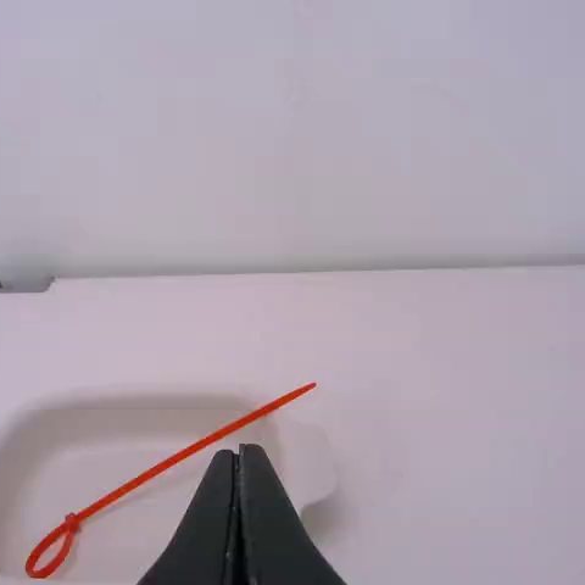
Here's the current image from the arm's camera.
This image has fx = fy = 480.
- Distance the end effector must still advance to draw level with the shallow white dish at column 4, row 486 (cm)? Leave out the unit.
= 14.5
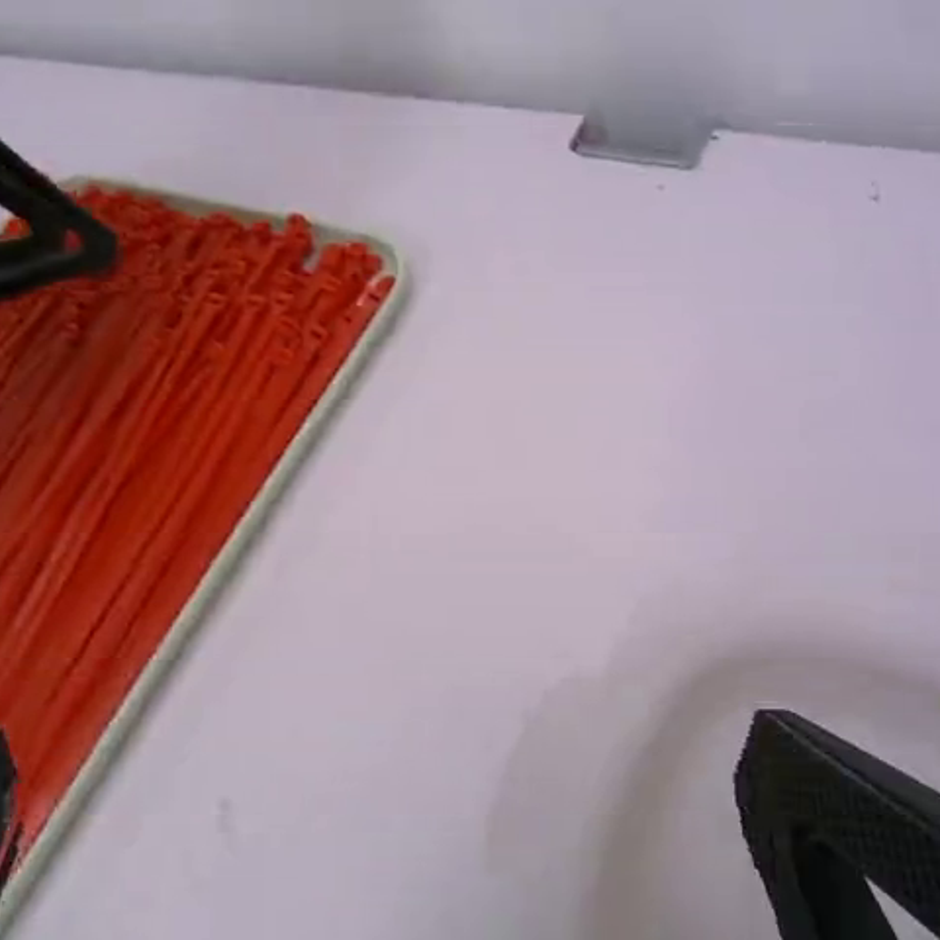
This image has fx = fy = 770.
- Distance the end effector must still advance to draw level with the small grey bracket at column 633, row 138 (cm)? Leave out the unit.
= 36.2
